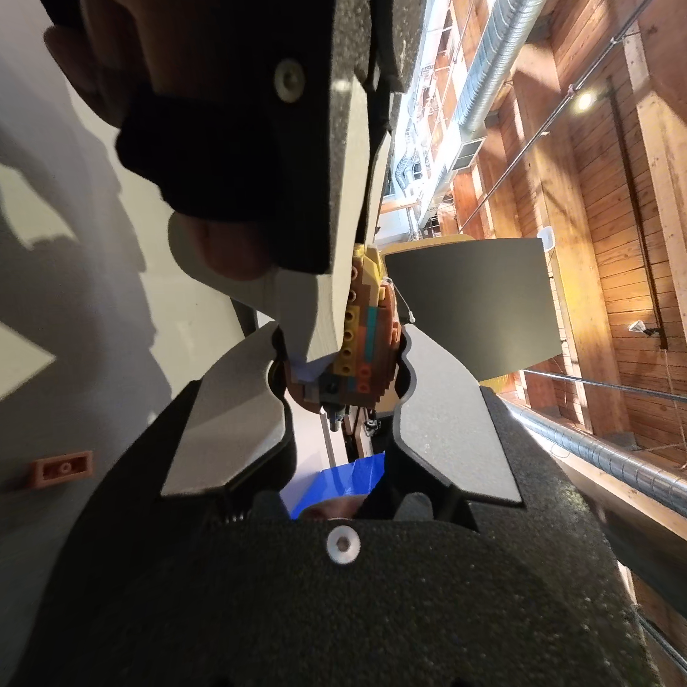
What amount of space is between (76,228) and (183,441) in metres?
0.11

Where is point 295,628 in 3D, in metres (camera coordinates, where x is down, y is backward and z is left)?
(0.040, -0.041, 0.007)

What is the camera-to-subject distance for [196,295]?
19.2cm

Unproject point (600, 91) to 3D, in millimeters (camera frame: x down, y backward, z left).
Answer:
(-2329, -2659, -2375)

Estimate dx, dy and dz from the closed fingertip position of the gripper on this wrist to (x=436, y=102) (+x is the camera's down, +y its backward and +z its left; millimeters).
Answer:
(-4124, -4797, -1599)

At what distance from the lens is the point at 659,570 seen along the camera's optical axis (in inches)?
79.00

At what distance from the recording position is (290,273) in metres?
0.08

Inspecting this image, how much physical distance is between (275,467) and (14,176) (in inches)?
5.28

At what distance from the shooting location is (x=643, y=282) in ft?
8.67

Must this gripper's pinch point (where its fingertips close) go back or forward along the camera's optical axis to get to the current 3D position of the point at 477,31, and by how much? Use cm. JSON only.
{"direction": "forward", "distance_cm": 357.8}

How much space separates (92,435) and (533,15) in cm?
395.8

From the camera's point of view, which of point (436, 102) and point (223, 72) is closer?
point (223, 72)

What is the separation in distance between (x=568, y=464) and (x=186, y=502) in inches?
167.69

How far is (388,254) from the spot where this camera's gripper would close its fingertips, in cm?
46.8

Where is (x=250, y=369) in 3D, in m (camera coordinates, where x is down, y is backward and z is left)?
(0.009, -0.095, 0.031)

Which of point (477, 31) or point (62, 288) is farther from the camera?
point (477, 31)

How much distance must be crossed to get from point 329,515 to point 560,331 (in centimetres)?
469.7

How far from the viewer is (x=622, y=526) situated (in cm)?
249.2

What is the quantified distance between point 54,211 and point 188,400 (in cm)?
9.8

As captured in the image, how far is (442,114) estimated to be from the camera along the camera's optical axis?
472.3 centimetres

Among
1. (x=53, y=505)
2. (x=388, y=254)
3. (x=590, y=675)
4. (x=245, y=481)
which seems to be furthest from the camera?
(x=388, y=254)

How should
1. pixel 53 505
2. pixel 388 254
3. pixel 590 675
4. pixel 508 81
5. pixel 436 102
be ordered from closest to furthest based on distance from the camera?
pixel 590 675
pixel 53 505
pixel 388 254
pixel 508 81
pixel 436 102

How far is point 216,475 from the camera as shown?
0.210 feet

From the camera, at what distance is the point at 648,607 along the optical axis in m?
2.94

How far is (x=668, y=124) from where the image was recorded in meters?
1.90

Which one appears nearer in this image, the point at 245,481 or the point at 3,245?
the point at 245,481

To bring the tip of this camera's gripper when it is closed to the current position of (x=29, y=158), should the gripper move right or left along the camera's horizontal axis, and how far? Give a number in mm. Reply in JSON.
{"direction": "left", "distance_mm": 114}
